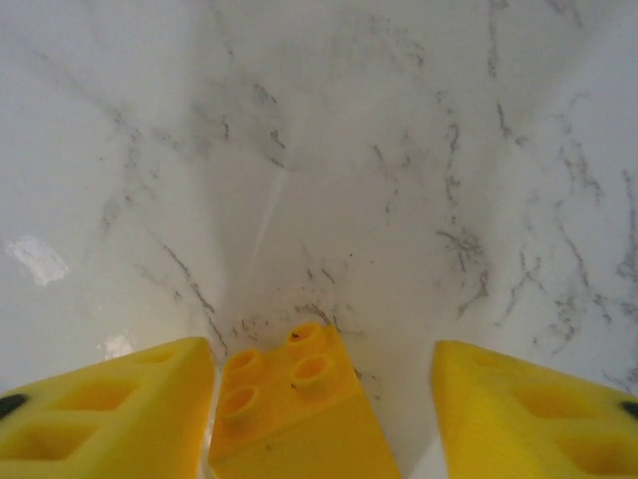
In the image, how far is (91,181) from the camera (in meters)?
0.09

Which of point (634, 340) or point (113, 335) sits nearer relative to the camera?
point (113, 335)

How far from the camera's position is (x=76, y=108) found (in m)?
0.09

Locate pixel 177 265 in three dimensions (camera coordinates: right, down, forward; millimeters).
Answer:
(-34, 7, 94)

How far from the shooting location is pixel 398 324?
0.347 ft

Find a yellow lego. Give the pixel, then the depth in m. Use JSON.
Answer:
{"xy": [294, 399], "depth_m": 0.075}

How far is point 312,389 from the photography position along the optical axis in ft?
0.24

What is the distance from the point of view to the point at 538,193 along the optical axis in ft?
0.34

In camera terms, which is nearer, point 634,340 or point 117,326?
point 117,326

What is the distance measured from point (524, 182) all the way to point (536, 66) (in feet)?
0.10

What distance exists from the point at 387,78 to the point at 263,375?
0.07 m

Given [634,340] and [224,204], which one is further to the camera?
[634,340]

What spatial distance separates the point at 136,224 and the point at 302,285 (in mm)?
43

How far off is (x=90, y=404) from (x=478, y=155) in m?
0.10

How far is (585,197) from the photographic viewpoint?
0.11 meters

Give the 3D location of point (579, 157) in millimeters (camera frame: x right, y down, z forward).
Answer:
(70, -22, 104)

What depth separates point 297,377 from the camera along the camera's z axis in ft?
0.25

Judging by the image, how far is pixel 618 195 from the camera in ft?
0.35
